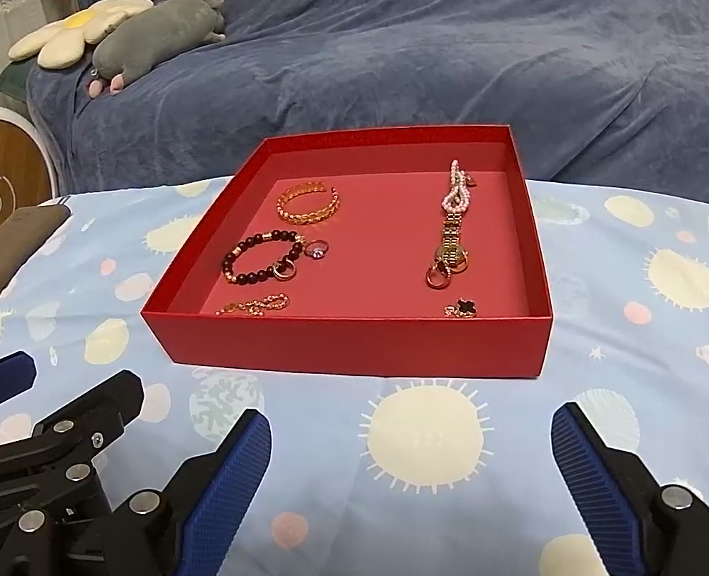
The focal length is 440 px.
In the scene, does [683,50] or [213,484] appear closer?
[213,484]

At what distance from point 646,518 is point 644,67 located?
0.905m

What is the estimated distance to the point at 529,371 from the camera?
0.226m

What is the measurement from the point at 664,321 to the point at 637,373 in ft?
0.170

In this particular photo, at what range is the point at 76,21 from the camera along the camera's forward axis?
1006mm

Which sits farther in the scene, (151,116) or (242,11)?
(242,11)

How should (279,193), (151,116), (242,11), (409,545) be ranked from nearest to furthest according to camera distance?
(409,545)
(279,193)
(151,116)
(242,11)

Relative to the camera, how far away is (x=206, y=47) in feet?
3.572

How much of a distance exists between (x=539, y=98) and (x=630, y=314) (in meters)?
0.574

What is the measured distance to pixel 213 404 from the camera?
25.4cm

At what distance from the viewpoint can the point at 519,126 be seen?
27.94 inches

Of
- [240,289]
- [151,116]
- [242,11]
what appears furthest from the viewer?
[242,11]

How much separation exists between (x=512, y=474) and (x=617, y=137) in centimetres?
71.0

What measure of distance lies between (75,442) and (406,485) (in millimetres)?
155

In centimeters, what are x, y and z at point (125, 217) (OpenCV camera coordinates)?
(-26.1, -7.8, 44.6)

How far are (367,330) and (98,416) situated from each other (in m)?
0.138

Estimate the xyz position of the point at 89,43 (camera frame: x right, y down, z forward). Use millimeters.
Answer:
(-810, -709, 982)

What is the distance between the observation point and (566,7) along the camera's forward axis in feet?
2.749

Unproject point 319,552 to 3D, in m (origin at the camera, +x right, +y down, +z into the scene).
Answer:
(-0.020, 0.125, 0.183)

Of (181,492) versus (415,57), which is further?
(415,57)

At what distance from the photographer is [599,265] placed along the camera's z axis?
284mm

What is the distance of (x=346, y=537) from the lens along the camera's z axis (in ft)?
0.610

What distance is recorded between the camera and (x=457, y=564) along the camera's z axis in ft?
0.547
